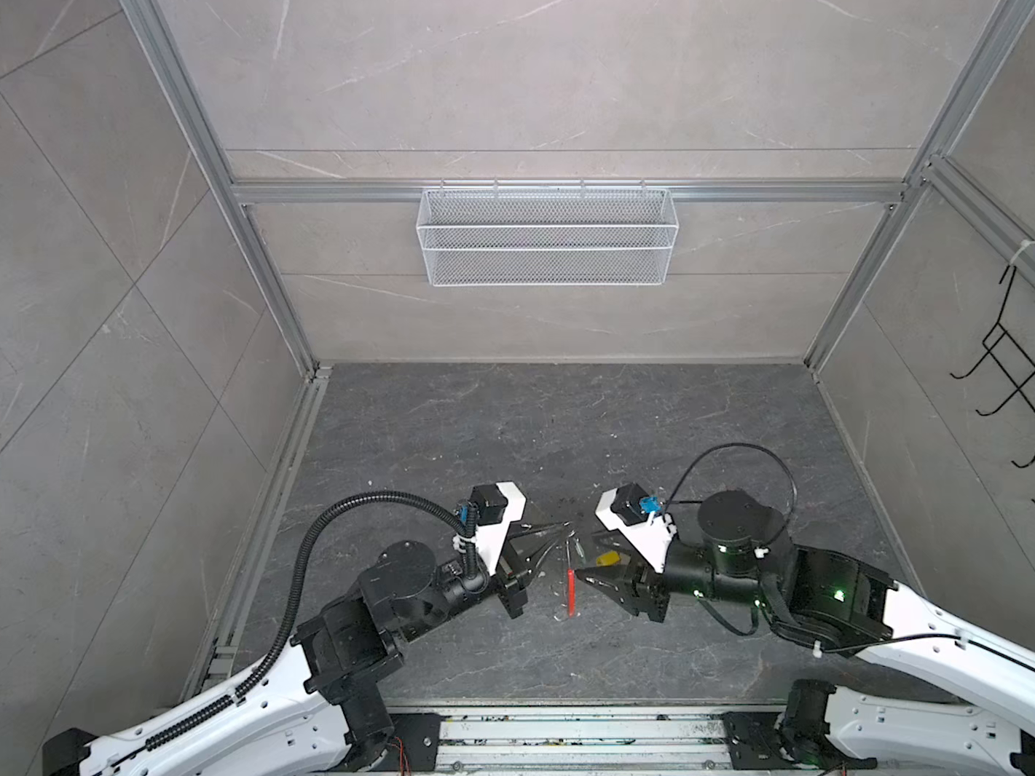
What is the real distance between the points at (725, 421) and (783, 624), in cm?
69.1
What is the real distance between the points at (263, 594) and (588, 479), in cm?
60.6
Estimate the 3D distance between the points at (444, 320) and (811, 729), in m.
0.95
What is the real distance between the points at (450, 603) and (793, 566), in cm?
33.9
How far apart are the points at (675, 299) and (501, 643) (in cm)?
75.8
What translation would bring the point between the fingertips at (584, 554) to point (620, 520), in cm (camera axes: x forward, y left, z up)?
-9.4, -2.8, 6.0
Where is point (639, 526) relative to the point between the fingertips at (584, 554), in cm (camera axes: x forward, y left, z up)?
-10.5, -4.5, 5.6
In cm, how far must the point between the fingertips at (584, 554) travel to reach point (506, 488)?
15.6
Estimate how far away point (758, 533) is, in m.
0.45
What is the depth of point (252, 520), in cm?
103.6
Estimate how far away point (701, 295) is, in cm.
113.5
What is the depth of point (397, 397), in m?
1.17
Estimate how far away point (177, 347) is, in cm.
82.8
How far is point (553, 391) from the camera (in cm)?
117.5
